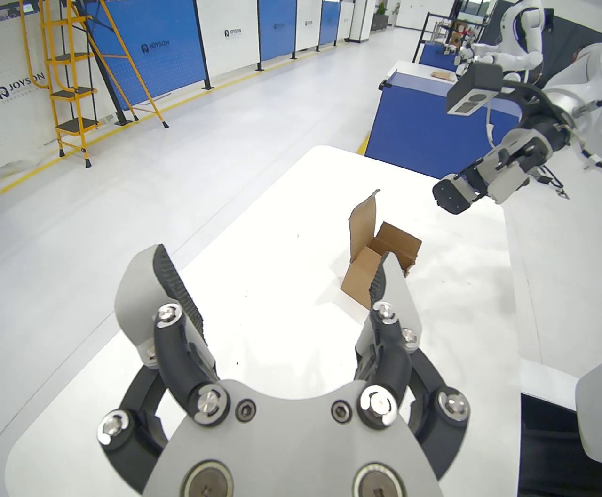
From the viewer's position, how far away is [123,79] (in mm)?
2174

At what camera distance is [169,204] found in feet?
5.12

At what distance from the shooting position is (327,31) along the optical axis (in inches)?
203.57

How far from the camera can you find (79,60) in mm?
1660

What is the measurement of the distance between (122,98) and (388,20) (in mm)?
7183

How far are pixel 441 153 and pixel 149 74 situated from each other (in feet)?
10.31

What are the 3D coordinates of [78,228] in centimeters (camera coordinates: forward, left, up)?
(137.8, 138.6, 16.7)

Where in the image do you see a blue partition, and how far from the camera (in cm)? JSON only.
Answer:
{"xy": [423, 132], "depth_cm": 95.3}

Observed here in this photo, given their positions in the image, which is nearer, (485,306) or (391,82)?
(485,306)

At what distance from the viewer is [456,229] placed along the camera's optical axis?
540 millimetres

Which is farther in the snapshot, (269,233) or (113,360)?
(269,233)

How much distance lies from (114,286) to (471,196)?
147.7 centimetres

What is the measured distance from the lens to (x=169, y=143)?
83.29 inches

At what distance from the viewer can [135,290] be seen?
7.7 cm

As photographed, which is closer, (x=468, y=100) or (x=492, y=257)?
(x=468, y=100)

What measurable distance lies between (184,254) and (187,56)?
9.800 ft

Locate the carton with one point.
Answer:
(364,226)

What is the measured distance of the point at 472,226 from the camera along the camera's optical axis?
1.799 feet

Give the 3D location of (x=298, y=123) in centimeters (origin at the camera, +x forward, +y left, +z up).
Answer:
(251.6, -6.6, 148.6)
